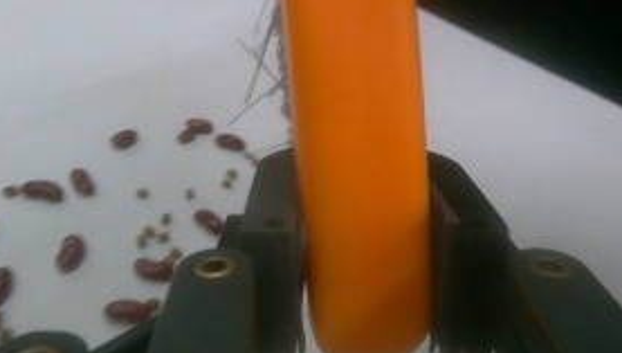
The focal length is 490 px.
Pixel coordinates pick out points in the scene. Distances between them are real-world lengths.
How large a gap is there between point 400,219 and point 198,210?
0.516ft

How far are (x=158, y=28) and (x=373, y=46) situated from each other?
31.2cm

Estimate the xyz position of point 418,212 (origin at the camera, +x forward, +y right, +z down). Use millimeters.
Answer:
(82, 18, 6)

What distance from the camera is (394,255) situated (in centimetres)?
8.2

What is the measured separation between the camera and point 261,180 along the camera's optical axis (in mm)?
91

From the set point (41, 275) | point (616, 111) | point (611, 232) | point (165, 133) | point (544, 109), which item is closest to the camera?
point (41, 275)

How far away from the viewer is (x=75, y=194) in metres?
0.217

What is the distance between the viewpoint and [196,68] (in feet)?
1.054

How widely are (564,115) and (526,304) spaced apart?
395 mm

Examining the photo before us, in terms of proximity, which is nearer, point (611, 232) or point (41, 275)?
point (41, 275)

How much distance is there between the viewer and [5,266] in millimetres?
183

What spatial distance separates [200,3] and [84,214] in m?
0.248

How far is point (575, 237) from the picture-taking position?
28.5 cm

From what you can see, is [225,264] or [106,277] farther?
[106,277]

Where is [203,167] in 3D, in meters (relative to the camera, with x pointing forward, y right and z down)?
(0.250, -0.055, -0.005)

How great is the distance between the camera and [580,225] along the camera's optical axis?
296mm

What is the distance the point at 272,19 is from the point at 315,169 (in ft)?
1.174

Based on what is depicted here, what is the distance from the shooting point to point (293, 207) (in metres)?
0.083

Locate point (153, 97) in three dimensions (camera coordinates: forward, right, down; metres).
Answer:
(0.285, -0.093, -0.047)

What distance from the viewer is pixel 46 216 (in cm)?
20.4

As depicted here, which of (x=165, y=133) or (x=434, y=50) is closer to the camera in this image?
(x=165, y=133)

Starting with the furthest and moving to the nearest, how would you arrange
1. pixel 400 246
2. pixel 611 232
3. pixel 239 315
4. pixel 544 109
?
pixel 544 109 → pixel 611 232 → pixel 400 246 → pixel 239 315

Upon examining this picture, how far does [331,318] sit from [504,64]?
44.4 centimetres
